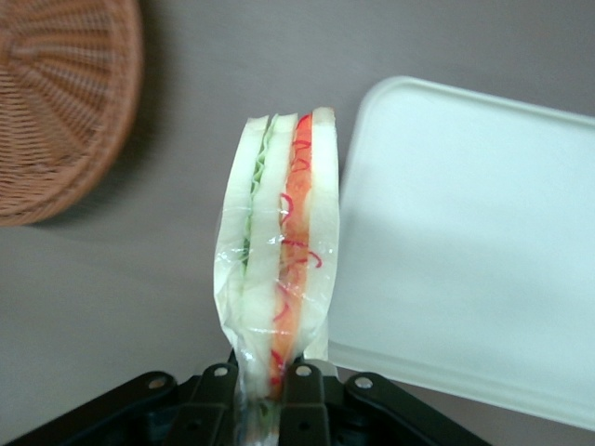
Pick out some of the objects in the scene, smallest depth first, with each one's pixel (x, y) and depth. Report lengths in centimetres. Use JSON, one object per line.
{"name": "brown wicker basket", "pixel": [71, 71], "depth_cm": 29.9}
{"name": "white plastic tray", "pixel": [467, 267], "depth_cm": 32.3}

